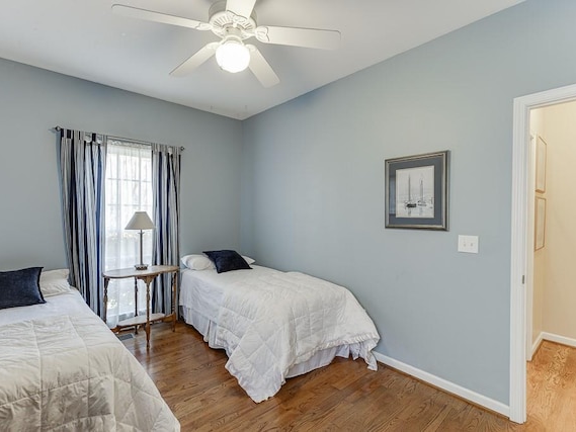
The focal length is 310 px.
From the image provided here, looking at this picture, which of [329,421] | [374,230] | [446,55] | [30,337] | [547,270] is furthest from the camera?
[547,270]

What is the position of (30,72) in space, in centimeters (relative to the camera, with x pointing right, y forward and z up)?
(-240, 272, 134)

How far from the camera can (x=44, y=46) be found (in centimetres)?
238

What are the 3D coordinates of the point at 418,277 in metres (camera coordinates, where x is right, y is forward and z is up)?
(1.06, 2.55, -0.51)

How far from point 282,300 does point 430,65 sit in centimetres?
222

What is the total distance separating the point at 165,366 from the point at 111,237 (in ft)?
4.97

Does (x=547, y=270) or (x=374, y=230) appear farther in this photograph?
(x=547, y=270)

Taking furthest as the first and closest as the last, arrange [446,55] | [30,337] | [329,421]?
[446,55], [329,421], [30,337]

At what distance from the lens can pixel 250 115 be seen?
4.26 m

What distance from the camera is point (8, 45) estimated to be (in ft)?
7.75

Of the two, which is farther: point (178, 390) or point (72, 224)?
point (72, 224)

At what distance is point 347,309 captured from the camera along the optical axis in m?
2.82

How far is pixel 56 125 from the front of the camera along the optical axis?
287 centimetres

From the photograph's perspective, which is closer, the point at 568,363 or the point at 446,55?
the point at 446,55

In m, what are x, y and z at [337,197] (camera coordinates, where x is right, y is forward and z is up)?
(0.50, 3.15, 0.19)

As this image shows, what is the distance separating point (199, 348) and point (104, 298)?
110 centimetres

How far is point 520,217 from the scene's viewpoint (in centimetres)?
204

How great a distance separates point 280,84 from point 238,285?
2118 millimetres

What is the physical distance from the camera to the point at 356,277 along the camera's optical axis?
297 centimetres

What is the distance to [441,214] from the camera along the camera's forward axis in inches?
94.5

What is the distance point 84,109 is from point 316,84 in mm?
2414

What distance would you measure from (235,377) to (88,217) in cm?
213

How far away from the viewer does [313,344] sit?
8.30ft
